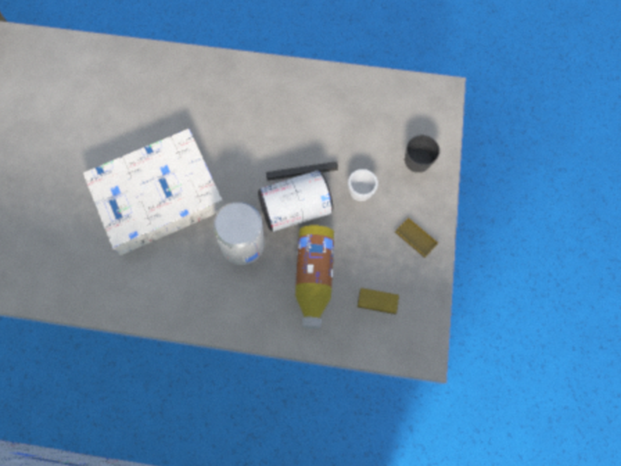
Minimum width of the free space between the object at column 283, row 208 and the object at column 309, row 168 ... 20mm
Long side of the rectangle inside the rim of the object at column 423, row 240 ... 63mm
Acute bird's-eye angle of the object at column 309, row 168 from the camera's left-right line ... 10 degrees
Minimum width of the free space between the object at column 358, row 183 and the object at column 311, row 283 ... 74mm
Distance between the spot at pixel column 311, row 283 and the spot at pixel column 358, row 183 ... 216mm
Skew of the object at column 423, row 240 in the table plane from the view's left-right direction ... 43 degrees
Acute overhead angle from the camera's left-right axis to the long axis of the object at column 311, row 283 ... 87 degrees
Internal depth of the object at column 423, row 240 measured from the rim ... 8mm
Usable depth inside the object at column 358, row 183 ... 32mm
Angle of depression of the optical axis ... 72 degrees
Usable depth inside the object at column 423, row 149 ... 39mm
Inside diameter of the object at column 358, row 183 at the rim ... 42mm
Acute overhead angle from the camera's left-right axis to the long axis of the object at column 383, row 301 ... 10 degrees
